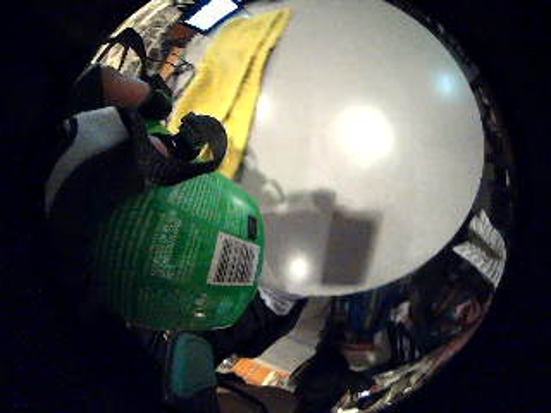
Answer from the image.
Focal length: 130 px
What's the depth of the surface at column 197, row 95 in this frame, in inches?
I'd say 5.6 in.

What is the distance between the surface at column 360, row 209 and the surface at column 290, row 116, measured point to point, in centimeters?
The distance is about 11.1 cm.

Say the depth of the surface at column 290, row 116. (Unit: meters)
It's 0.115 m away.

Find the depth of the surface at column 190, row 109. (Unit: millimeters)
Roughly 147 mm.

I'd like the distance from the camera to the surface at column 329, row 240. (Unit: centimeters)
It's roughly 12.6 cm from the lens.

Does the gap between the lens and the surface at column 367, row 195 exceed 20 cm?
no

